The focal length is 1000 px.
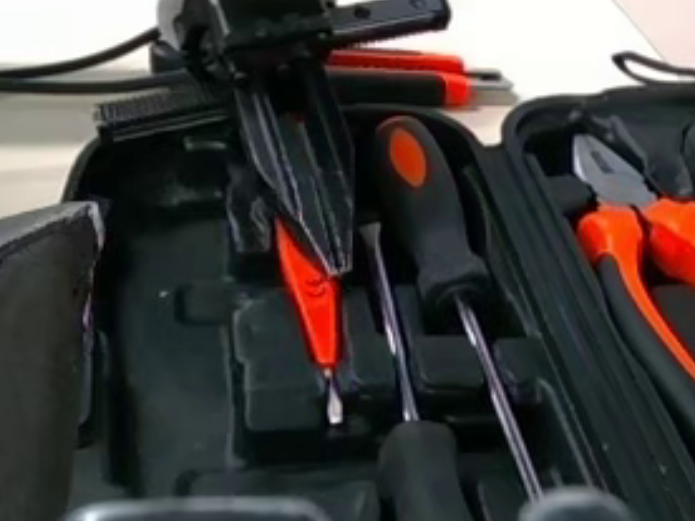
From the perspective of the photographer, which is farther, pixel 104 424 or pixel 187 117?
pixel 187 117

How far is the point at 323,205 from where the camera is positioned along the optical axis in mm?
301

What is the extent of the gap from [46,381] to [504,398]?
200 mm

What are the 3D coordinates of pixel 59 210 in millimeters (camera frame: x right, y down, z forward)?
(-27, -5, 95)

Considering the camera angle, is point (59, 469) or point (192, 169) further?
point (192, 169)

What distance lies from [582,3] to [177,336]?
1.077 feet

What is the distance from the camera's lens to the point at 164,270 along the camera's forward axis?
31.9cm

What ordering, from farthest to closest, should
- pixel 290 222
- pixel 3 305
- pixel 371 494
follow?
pixel 290 222 → pixel 371 494 → pixel 3 305

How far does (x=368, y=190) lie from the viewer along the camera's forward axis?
33.4cm

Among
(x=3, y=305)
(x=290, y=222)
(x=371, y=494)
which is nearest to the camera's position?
(x=3, y=305)

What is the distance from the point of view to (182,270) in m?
0.320

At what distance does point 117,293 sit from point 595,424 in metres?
0.147

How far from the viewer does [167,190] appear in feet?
1.145

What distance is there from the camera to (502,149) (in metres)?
0.354

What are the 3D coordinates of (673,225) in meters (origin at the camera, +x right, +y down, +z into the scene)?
(0.104, -0.012, 0.319)

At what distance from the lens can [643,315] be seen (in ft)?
0.935

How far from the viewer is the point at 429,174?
1.079 feet

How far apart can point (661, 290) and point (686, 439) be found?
0.186ft

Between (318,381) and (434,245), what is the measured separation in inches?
2.39

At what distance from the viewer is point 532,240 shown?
315mm

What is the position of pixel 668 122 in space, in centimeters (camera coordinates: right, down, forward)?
(12.3, -5.4, 37.9)

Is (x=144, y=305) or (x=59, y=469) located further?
(x=144, y=305)

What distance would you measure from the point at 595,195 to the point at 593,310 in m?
0.063
